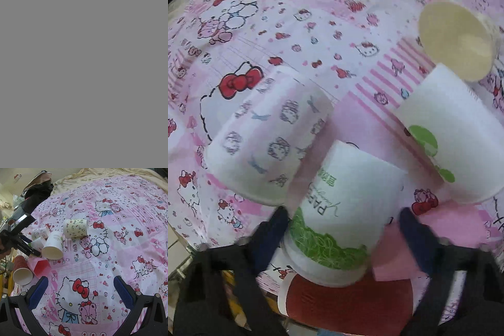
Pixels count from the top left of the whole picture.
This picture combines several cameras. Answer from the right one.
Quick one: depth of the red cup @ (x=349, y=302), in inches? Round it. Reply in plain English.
The range from the camera to the red cup @ (x=349, y=302) is 4 inches.
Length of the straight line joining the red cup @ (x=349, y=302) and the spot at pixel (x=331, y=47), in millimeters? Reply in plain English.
A string stretched from the red cup @ (x=349, y=302) to the spot at pixel (x=331, y=47) would measure 227 millimeters.
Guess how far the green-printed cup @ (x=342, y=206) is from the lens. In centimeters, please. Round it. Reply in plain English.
Looking through the camera, the green-printed cup @ (x=342, y=206) is about 8 centimeters away.
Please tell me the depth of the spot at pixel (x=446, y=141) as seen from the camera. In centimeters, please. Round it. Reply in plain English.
The distance between the lens and the spot at pixel (x=446, y=141) is 7 centimeters.
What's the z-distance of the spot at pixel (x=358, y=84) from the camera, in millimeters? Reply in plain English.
The spot at pixel (x=358, y=84) has a depth from the camera of 117 millimeters.
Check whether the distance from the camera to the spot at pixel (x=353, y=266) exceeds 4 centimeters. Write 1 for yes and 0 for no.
1
